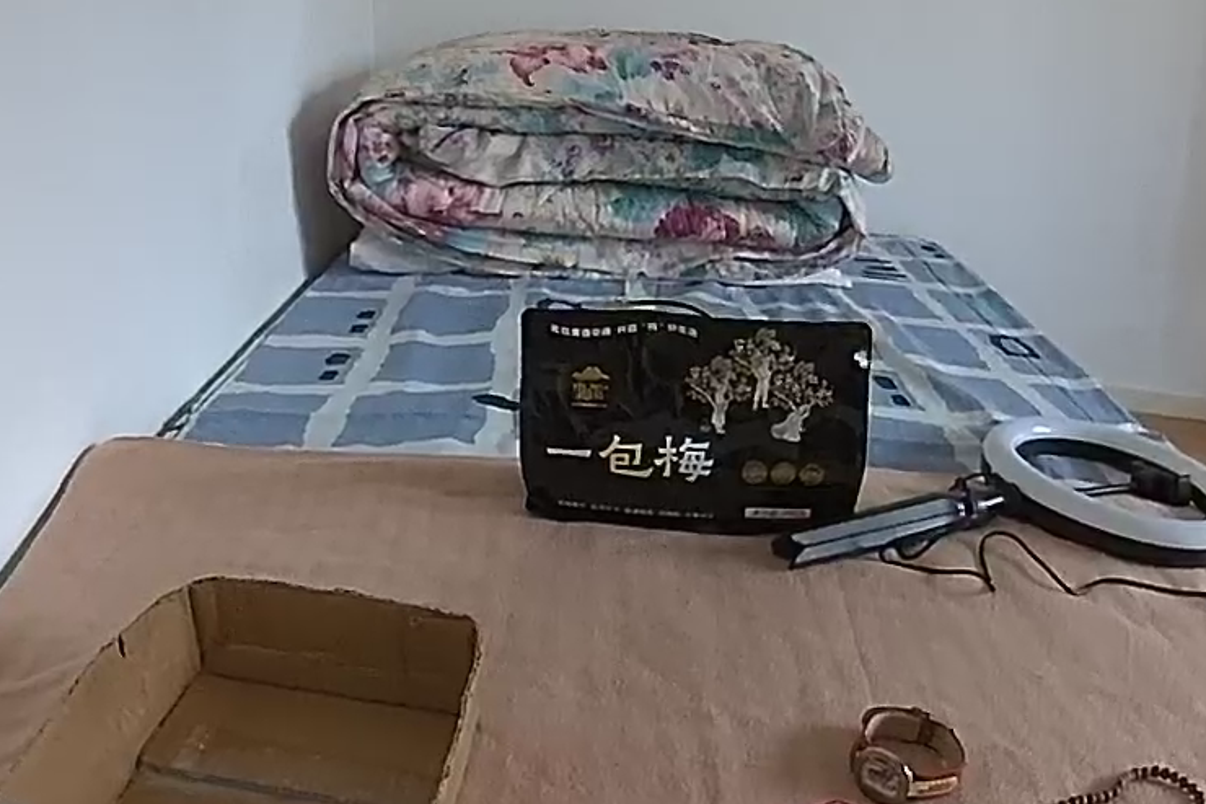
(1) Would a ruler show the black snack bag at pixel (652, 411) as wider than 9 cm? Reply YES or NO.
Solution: YES
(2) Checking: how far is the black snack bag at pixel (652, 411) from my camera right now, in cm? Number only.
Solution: 65.5
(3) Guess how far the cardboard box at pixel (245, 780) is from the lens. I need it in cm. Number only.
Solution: 46.8
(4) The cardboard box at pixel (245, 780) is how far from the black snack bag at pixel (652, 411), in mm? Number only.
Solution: 359
